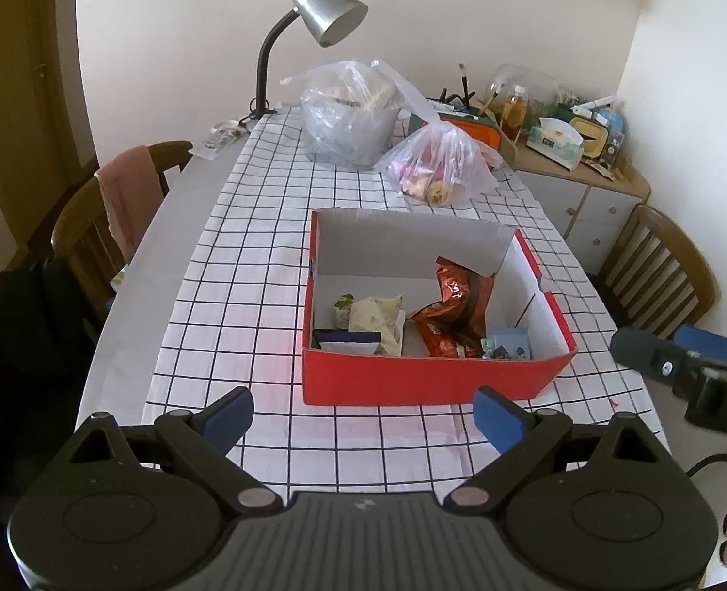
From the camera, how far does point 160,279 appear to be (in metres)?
0.46

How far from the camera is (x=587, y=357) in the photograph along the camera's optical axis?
1.476 ft

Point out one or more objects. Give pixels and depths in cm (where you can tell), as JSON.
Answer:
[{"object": "light blue packet", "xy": [508, 342], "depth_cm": 40.1}, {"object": "low cabinet", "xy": [591, 194], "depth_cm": 89.6}, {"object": "crumpled orange-red foil bag", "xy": [458, 311], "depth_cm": 38.4}, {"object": "small green-topped packet", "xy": [342, 307]}, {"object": "pale cream wrapper", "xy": [375, 314], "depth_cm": 36.6}, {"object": "grey gooseneck desk lamp", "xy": [319, 24], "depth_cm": 57.4}]

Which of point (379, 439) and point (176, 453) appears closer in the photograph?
point (176, 453)

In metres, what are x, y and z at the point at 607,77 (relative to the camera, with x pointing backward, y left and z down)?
(-0.911, -0.877, -0.794)

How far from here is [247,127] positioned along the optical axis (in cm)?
81.6

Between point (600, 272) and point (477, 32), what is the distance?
3.017ft

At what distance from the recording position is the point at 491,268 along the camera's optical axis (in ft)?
1.66

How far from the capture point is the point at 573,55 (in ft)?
2.84

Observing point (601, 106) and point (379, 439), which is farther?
point (601, 106)

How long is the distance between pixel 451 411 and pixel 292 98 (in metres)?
0.95

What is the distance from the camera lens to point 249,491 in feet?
0.20

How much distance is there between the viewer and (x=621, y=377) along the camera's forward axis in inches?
16.81

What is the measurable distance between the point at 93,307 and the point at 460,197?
2.631 feet

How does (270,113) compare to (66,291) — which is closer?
(66,291)

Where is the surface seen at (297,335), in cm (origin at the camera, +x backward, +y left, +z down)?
(-42.5, 7.8, 4.8)

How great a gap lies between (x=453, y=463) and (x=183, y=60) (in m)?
1.14

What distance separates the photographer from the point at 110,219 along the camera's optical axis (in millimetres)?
660
